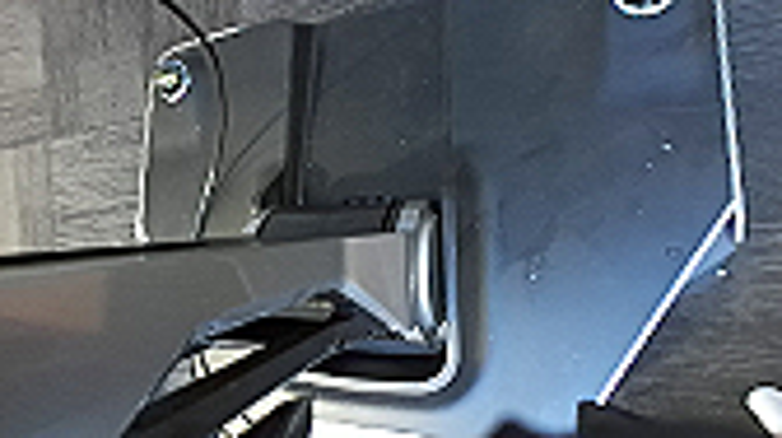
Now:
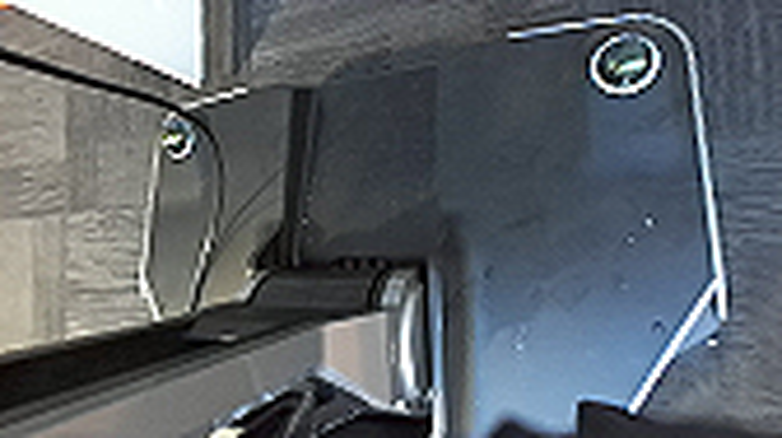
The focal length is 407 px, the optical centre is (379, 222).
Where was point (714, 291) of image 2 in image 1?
[732, 212]
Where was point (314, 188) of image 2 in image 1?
[318, 128]
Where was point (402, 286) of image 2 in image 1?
[416, 216]
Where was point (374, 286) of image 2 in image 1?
[388, 215]
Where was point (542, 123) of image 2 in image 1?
[558, 49]
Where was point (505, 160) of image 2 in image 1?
[519, 89]
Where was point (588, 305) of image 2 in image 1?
[604, 232]
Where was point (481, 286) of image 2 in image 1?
[495, 217]
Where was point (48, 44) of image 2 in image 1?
out of view
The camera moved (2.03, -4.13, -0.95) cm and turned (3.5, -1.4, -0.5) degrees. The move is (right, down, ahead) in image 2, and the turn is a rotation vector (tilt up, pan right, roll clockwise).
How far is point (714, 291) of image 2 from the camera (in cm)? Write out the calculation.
Same point in image 1: (732, 212)
Lens distortion: small
Corrected for the turn = (732, 212) rotated by (-3.5, 1.4, 0.5) degrees = (750, 240)
Parallax in y = 240 - 291 = -51 px
Pixels from centre = 240 - 222 = 18 px
Depth = (focal length * move down - pixels from centre * move ahead) / parallax = (407 * (-4.13) - 18 * (-0.95)) / (-51) = (-1680.91 - (-17.1)) / (-51) = -1663.81 / (-51) = 32.6 cm
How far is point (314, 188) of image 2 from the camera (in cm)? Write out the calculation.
Same point in image 1: (318, 128)
Lens distortion: small
Corrected for the turn = (318, 128) rotated by (-3.5, 1.4, 0.5) degrees = (330, 154)
Parallax in y = 154 - 188 = -34 px
Pixels from centre = 154 - 222 = -68 px
Depth = (focal length * move down - pixels from centre * move ahead) / parallax = (407 * (-4.13) - (-68) * (-0.95)) / (-34) = (-1680.91 - 64.6) / (-34) = -1745.51 / (-34) = 51.3 cm
